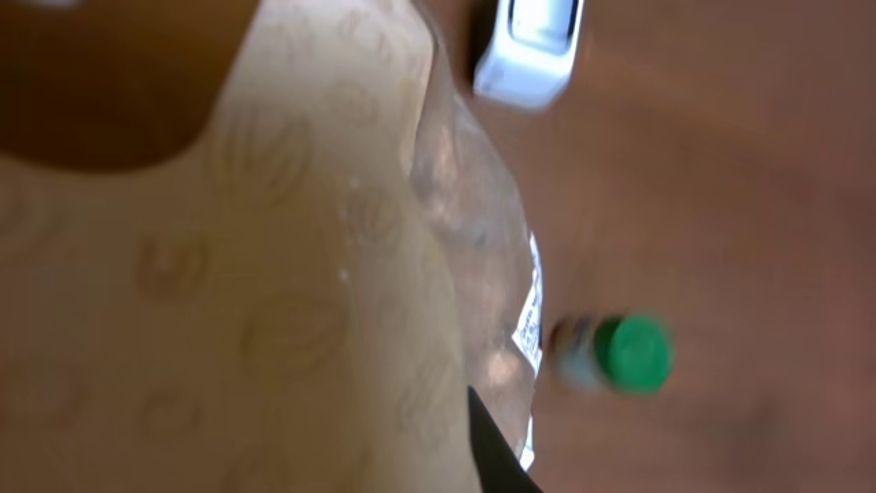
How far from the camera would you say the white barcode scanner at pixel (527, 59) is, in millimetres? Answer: About 415 millimetres from the camera.
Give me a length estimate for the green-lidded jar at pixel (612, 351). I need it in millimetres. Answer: Estimated 103 millimetres.
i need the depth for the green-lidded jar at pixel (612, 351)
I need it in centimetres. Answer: 36.0 centimetres or so.
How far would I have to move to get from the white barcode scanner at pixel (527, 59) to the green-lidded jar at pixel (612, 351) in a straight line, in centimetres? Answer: Around 27.2 centimetres, point to point.
